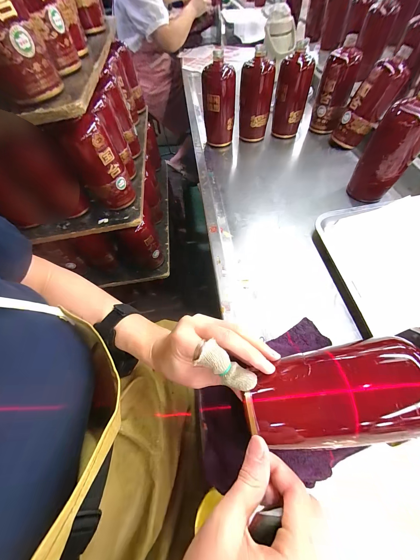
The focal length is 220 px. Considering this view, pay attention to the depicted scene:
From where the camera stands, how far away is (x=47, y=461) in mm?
143

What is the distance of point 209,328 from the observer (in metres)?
0.234

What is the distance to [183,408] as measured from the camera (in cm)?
34.2

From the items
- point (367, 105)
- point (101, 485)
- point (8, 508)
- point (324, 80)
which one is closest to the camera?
point (8, 508)

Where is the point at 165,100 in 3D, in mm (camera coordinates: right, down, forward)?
(-265, -1075, 1323)

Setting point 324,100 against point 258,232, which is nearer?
point 258,232

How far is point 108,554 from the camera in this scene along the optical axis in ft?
0.775

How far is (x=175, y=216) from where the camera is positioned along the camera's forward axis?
1.257 metres

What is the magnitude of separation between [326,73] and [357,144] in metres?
0.207

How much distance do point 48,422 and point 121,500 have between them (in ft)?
0.606

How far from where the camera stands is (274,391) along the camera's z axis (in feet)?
0.665

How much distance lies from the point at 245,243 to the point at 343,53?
1.848 ft

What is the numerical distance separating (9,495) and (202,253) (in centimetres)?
125.5

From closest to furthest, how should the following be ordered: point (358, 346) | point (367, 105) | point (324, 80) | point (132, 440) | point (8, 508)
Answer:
point (8, 508)
point (358, 346)
point (132, 440)
point (367, 105)
point (324, 80)

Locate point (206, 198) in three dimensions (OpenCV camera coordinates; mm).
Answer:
(-9, -186, 507)

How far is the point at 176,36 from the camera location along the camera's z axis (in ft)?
3.446

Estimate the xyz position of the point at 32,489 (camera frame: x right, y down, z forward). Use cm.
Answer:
(-10.6, 12.5, 13.2)

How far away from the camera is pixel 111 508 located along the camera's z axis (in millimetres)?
244

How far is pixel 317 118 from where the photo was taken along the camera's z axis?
0.642m

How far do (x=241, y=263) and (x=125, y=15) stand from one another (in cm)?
141.1

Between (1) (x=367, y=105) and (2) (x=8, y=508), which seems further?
(1) (x=367, y=105)

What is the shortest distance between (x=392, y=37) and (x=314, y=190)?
0.707 meters

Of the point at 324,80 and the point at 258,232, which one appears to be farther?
the point at 324,80
